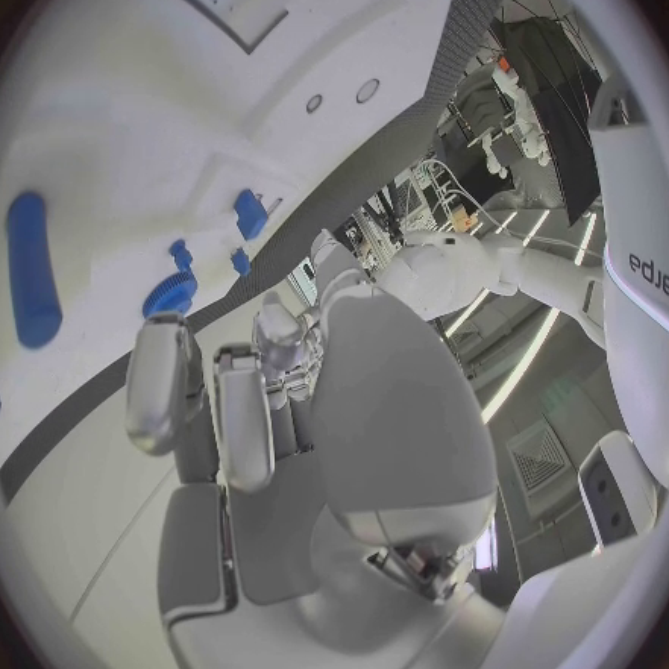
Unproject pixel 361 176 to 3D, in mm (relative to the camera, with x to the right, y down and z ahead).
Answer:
(53, -242, 347)

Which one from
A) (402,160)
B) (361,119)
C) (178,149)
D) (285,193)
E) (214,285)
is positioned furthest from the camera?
(402,160)

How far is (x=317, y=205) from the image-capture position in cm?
32.8

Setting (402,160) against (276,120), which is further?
(402,160)

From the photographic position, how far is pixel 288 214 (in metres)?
0.269

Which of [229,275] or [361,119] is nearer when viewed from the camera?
[361,119]

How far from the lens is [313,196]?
274 mm

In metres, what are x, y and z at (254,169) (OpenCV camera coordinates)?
(-0.059, -0.098, 0.126)

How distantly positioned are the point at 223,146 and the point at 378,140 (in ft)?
0.792

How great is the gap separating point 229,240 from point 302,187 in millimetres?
96

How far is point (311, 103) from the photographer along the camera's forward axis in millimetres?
100

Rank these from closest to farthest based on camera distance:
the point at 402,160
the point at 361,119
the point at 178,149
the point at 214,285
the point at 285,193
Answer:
the point at 178,149, the point at 361,119, the point at 285,193, the point at 214,285, the point at 402,160

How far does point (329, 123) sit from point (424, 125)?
0.960 ft

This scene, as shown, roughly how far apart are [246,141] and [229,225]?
85 millimetres

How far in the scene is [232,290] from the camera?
378mm

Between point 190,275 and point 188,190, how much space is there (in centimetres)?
9.9

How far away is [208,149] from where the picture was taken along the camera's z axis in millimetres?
83

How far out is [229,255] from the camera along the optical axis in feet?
0.755

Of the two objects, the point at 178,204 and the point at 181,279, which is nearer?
the point at 178,204

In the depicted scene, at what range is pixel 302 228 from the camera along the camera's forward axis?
385 mm

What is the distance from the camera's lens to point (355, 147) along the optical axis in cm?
20.5

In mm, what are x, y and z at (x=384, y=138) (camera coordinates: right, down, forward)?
(75, -234, 248)

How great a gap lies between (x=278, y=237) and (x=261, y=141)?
0.226 m
